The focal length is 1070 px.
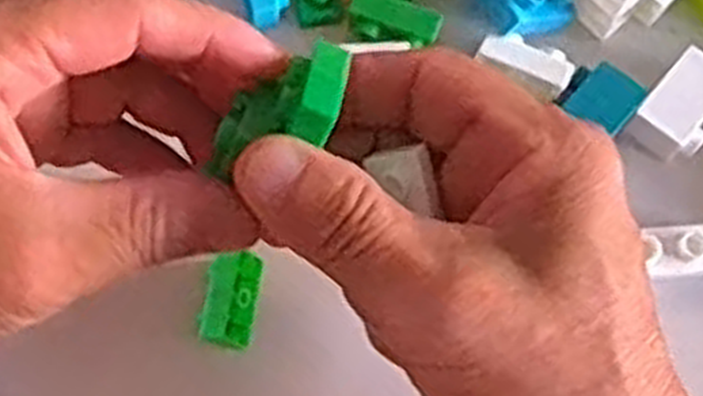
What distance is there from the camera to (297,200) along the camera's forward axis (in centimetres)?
25.7

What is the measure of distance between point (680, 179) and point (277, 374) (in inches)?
5.98

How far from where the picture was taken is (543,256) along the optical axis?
0.841 ft

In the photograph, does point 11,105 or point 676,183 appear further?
point 676,183

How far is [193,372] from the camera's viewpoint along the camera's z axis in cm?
34.9

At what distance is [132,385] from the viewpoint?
0.34 metres

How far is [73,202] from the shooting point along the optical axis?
256 mm

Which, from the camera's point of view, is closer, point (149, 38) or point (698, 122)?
point (149, 38)

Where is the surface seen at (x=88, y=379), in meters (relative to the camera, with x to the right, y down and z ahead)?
(-0.086, 0.059, 0.341)

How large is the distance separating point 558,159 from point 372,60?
5.9 centimetres

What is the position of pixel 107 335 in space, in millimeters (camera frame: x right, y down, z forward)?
(-79, 45, 342)

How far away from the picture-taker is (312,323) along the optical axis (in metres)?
0.35

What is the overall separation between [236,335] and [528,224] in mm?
122

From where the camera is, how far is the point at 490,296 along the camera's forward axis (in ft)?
0.80

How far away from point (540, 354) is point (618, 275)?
0.097 feet

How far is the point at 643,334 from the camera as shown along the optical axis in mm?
260

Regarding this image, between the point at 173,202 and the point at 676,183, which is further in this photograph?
the point at 676,183

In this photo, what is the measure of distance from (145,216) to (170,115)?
5.4 cm

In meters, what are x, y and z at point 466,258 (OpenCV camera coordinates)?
(0.026, 0.014, 0.253)

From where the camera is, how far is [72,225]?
10.07 inches

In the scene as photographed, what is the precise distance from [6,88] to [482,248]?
119 mm
